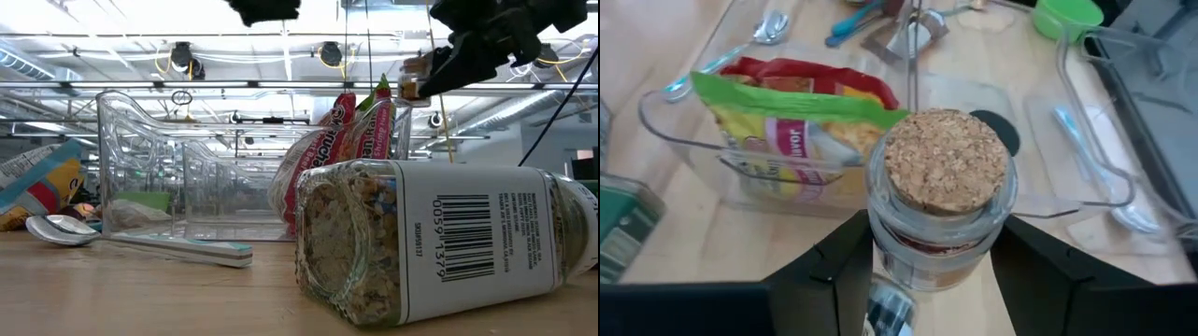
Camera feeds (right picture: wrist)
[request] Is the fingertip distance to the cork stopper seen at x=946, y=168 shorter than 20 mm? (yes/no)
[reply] No.
